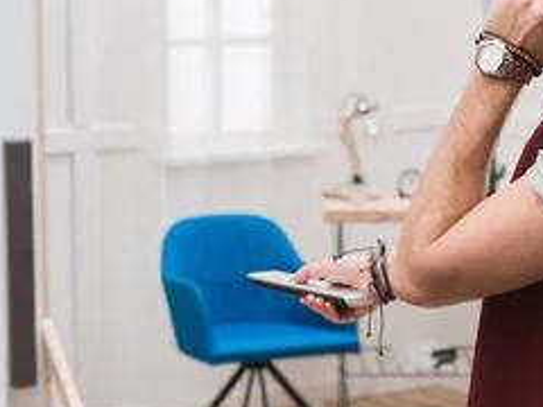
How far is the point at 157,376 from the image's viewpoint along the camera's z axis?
6.21 m

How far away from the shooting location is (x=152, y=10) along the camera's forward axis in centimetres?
590

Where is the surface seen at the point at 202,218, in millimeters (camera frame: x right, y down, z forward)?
(-226, 48, 5820)

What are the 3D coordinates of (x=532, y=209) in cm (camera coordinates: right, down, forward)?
(23, 0, 159)

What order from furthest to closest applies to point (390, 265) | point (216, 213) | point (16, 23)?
point (216, 213) > point (16, 23) > point (390, 265)

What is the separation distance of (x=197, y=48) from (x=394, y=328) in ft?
4.75

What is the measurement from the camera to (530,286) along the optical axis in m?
1.70

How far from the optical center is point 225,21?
619cm

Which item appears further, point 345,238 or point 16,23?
point 345,238

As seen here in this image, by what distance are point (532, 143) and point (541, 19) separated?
6.1 inches

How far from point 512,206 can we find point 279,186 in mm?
4777

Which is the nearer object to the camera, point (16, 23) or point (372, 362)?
point (16, 23)

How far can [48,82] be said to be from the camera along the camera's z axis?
5.92 metres

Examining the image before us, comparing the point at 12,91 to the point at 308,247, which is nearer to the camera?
the point at 12,91

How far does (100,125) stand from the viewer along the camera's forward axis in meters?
5.97

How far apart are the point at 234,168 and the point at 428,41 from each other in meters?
1.00

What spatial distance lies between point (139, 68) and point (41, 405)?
118 cm

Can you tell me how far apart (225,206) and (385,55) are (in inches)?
35.7

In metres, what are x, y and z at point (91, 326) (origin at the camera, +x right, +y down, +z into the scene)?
(-0.61, 0.42, 6.01)

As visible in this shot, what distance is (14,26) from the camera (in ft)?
17.1

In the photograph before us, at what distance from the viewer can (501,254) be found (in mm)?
1601

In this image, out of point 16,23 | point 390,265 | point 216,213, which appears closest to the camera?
point 390,265

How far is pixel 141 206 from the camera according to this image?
598 centimetres
